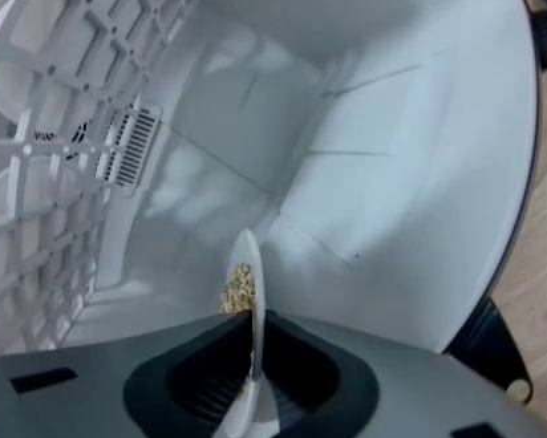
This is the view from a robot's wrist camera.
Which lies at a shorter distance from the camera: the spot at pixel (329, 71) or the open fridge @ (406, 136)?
The open fridge @ (406, 136)
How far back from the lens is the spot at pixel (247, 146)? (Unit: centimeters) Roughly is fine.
20 cm
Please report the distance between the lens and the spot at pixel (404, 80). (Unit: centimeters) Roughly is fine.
10 cm
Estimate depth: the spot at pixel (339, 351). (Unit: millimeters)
66 mm
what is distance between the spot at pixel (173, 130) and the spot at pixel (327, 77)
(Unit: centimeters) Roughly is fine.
17 cm
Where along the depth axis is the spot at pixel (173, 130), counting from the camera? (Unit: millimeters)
182 mm
